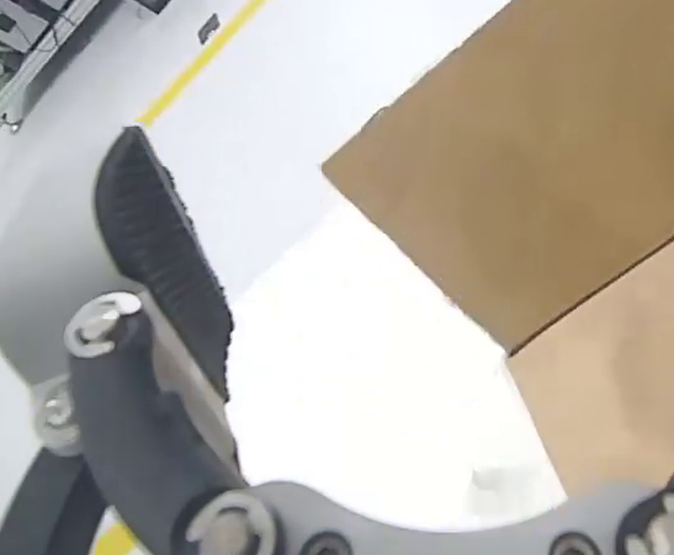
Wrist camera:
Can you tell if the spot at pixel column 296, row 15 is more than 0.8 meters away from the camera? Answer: Yes.
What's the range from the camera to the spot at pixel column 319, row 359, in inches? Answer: I'd estimate 22.8 inches.
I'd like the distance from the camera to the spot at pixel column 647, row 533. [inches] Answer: 2.5 inches, roughly.
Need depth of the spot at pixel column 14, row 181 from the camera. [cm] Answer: 304.9 centimeters from the camera.
